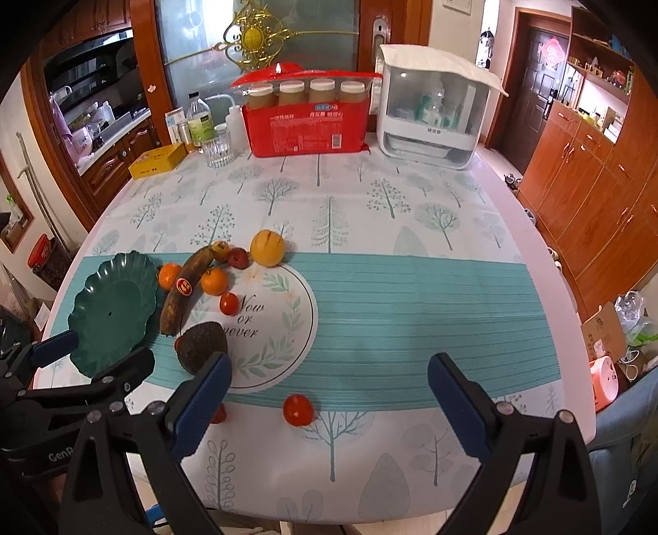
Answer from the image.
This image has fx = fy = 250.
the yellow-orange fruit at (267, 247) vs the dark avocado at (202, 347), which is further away the yellow-orange fruit
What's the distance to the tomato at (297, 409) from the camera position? 23.5 cm
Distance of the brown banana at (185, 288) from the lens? 31.0 cm
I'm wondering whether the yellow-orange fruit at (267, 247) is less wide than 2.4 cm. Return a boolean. false
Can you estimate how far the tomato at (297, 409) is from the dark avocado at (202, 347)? 12.4 cm
